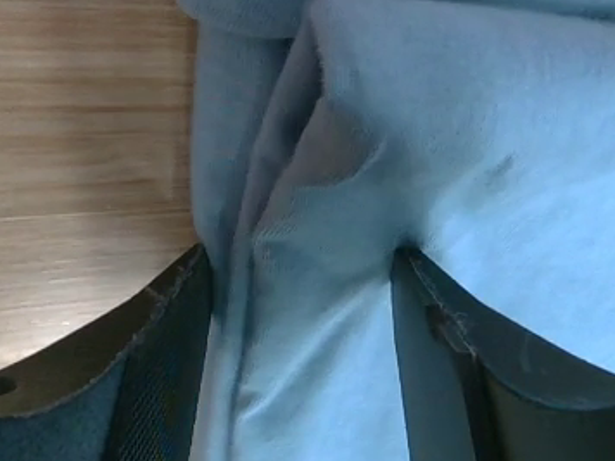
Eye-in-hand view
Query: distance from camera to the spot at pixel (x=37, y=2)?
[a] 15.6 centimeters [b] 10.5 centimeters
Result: [b]
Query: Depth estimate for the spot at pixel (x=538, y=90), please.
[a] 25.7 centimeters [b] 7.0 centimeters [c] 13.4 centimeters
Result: [c]
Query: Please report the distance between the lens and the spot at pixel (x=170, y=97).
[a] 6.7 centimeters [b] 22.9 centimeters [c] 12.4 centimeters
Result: [c]
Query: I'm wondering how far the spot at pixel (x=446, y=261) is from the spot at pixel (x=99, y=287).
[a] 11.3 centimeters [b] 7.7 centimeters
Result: [b]
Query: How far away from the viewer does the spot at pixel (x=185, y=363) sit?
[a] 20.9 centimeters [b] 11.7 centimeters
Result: [b]
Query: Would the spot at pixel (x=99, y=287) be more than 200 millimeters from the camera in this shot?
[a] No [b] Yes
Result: [a]
